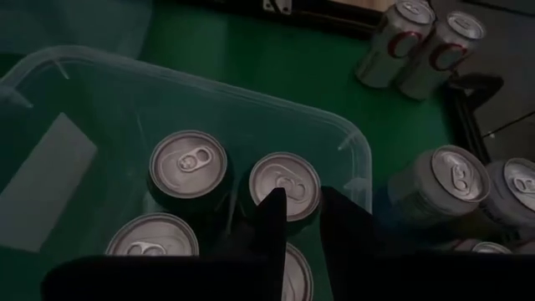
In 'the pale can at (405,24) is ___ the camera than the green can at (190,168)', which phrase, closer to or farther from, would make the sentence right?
farther from
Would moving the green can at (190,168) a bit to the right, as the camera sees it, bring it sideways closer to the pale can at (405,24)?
yes
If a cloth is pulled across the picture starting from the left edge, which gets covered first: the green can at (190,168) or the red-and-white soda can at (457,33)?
the green can
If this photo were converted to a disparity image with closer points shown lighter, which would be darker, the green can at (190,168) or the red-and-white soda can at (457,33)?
the red-and-white soda can
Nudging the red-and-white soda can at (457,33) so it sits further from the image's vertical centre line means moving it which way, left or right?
right
